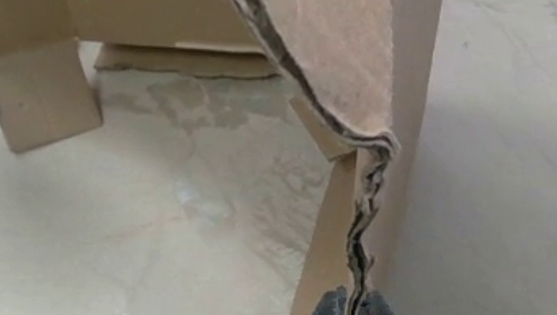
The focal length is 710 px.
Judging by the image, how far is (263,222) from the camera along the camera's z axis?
41.1 cm

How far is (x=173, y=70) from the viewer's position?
0.474m

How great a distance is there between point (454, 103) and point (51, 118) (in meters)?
0.250

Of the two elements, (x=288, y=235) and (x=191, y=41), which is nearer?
(x=288, y=235)

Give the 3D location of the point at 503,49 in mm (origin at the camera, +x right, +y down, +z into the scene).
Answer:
(154, -73, 468)

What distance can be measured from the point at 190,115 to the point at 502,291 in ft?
0.713

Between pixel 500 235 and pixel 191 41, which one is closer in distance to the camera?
pixel 500 235

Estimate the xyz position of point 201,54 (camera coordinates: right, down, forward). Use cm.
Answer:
(-4.8, -6.7, 47.1)

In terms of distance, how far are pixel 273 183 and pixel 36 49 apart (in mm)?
162

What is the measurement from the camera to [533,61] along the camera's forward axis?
462 mm

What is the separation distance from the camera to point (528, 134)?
0.431 m

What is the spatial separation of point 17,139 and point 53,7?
0.084 metres

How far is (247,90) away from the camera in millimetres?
463

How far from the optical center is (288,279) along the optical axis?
1.284ft

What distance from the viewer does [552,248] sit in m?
0.388

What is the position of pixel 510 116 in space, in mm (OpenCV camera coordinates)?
(148, -26, 439)

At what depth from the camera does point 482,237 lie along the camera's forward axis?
39.5 centimetres

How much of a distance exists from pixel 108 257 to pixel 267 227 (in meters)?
0.089

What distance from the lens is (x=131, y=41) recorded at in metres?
0.445

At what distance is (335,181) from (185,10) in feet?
0.433
